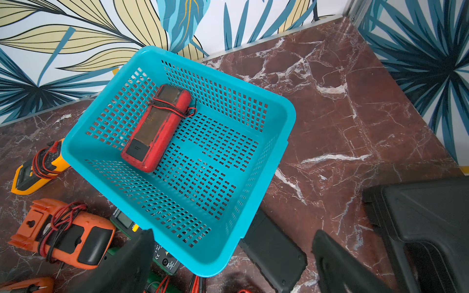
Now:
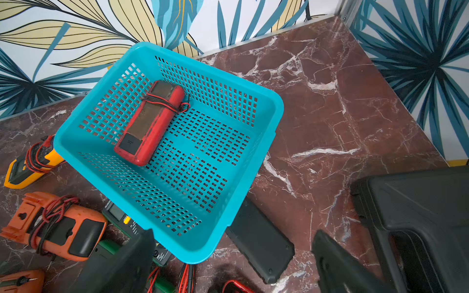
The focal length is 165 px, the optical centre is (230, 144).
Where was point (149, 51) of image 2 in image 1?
[155, 56]
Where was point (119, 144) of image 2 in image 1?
[126, 150]
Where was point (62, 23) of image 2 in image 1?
[67, 28]
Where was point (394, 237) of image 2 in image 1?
[410, 248]
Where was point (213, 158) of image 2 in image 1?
[221, 164]
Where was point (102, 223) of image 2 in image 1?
[110, 231]
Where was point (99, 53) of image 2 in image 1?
[104, 57]
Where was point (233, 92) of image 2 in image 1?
[242, 98]
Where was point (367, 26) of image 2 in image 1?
[377, 27]
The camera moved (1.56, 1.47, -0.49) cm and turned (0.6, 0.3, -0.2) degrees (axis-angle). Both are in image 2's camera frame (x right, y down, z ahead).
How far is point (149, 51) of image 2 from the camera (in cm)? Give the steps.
Match in image 1: (155, 56)
Lens distortion: small, but non-square pixels can throw off triangulation
Estimated depth ≈ 35.8 cm
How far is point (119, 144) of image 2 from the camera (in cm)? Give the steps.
Match in image 1: (126, 150)
Lens distortion: small
Corrected for the turn = (126, 150) rotated by (-0.6, -0.3, 0.2) degrees = (125, 151)
Parallax in y = 151 - 144 = 7 px, too small to triangulate
Estimated depth ≈ 35.6 cm
